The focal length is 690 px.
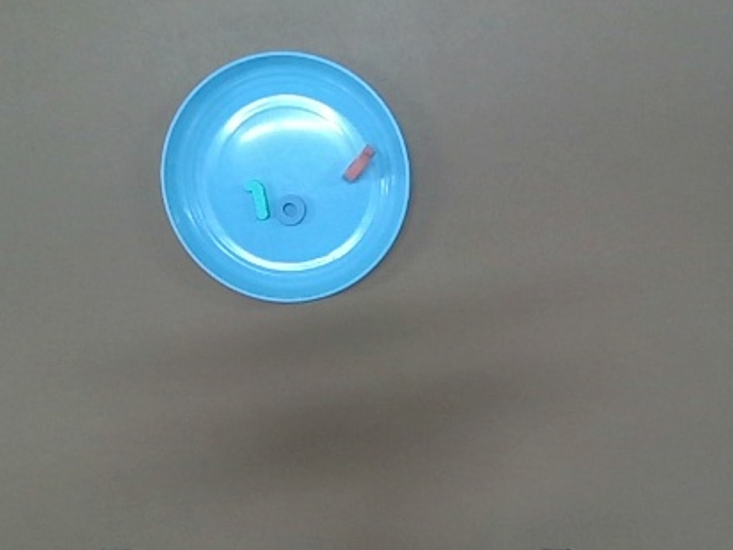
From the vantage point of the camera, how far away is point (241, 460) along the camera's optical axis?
0.618 meters

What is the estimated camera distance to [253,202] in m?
0.575

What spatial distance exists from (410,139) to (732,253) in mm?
303

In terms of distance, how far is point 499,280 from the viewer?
1.964ft

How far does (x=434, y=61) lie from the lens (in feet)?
1.859

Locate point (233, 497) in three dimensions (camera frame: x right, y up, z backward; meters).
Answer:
(-0.121, -0.203, -0.623)

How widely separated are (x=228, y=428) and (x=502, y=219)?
30.2cm

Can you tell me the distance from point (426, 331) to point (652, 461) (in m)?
0.251

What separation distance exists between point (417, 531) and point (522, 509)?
0.330 ft

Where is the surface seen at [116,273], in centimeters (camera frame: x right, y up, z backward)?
(-21.1, 0.1, -58.7)

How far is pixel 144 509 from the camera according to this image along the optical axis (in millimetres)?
622

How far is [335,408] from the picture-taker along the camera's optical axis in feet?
2.008

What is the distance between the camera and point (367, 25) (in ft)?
1.839

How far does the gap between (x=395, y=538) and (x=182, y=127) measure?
0.410m

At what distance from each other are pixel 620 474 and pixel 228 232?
0.420 metres

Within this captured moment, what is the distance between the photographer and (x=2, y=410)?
1.978ft

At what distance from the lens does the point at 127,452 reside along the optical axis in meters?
0.613

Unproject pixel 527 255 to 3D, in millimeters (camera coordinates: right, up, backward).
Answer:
(140, 17, -596)

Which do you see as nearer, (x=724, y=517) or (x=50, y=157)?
(x=50, y=157)

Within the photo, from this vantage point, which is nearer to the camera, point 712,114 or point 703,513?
point 712,114

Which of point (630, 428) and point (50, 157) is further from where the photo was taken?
point (630, 428)
